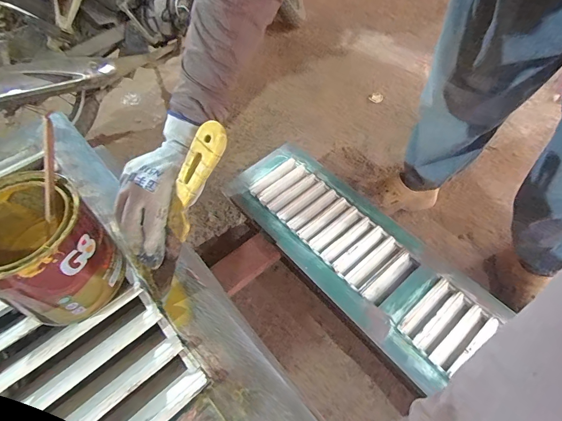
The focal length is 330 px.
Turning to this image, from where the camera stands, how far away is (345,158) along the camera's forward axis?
115.7 cm

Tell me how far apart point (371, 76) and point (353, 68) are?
9.5 cm

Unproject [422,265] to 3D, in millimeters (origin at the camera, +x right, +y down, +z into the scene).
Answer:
(336, 130, 803)

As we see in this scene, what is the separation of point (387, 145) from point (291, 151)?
37.3 centimetres

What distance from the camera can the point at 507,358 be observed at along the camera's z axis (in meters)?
0.153

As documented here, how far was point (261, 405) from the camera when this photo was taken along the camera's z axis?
30.7 cm

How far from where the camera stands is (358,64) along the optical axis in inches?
59.03

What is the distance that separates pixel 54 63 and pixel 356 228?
978mm

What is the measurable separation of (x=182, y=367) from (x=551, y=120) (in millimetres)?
1414

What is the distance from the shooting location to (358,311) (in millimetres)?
749

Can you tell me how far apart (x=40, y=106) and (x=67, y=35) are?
0.254m

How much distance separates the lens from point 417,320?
73.2 cm

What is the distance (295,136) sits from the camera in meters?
1.216

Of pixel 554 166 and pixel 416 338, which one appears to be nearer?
pixel 554 166

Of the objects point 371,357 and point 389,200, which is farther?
point 389,200

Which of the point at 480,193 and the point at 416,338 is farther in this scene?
the point at 480,193

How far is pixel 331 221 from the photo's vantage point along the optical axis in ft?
2.872

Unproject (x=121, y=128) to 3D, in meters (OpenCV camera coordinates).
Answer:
(-0.610, -0.314, 1.253)

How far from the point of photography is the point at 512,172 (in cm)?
106.6

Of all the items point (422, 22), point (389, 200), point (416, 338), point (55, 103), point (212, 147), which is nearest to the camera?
point (212, 147)

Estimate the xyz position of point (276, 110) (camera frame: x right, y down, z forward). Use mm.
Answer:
(-20, -386, 1289)

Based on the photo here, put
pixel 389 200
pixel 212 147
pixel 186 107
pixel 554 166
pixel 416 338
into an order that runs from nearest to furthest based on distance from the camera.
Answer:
pixel 212 147 < pixel 186 107 < pixel 554 166 < pixel 416 338 < pixel 389 200

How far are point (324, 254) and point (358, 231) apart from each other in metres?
0.109
